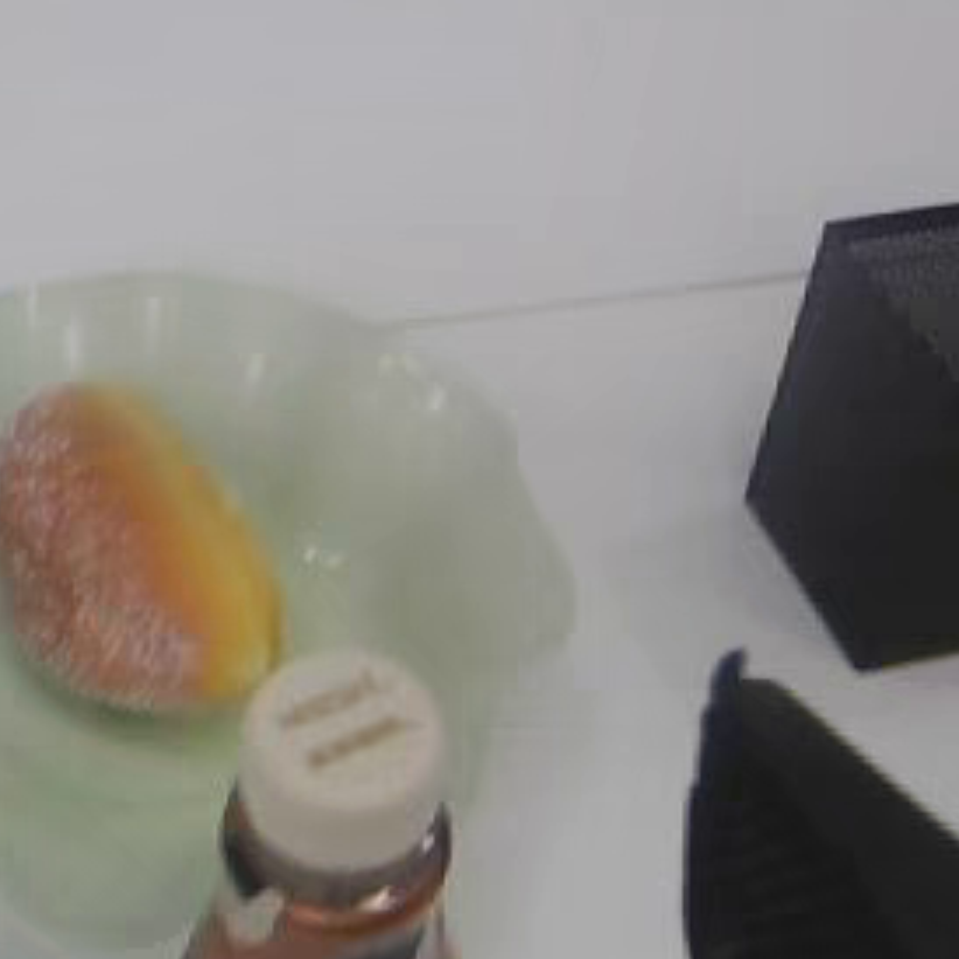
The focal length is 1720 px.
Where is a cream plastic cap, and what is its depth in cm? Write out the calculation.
Pixel: (344, 743)
Opposite edges: (343, 652), (343, 869)
Span in the image = 869 - 652 = 217 px
Real span ≈ 3.2 cm
Depth = focal length × real span / span in the image = 1720 × 3.2 / 217 = 25.4 cm
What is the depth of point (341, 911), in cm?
26.8
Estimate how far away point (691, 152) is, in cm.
67.1
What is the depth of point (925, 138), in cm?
68.3
